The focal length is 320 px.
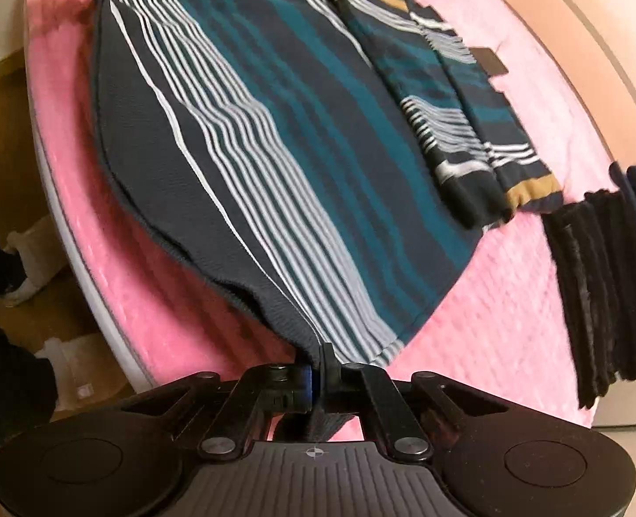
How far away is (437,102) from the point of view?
0.329 m

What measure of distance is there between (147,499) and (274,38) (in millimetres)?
340

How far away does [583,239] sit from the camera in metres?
0.380

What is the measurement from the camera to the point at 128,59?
0.597 feet

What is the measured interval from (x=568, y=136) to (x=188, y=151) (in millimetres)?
867

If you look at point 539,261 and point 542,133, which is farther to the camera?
point 542,133

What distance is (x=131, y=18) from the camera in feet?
0.623

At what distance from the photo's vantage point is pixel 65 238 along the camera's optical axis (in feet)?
0.485

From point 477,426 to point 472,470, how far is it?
1.4 centimetres

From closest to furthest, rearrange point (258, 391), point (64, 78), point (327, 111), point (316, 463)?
point (316, 463)
point (258, 391)
point (64, 78)
point (327, 111)

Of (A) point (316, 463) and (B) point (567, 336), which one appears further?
(B) point (567, 336)

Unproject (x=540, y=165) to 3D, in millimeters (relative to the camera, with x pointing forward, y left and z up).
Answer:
(403, -346, 147)

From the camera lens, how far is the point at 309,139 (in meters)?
0.242

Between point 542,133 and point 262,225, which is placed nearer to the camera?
point 262,225

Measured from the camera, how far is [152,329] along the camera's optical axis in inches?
6.25

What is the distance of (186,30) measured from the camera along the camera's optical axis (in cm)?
21.7

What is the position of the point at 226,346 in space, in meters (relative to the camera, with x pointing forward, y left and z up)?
(0.174, 0.052, -0.050)

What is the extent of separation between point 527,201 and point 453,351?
241 mm

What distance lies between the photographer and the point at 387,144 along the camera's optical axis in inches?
10.99

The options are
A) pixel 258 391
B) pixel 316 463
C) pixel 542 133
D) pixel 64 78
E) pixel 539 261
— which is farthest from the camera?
pixel 542 133

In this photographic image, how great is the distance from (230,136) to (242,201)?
52 millimetres

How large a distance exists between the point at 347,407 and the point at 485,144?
37.4 cm

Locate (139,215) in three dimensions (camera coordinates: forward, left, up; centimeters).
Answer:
(15.8, 9.7, 2.4)
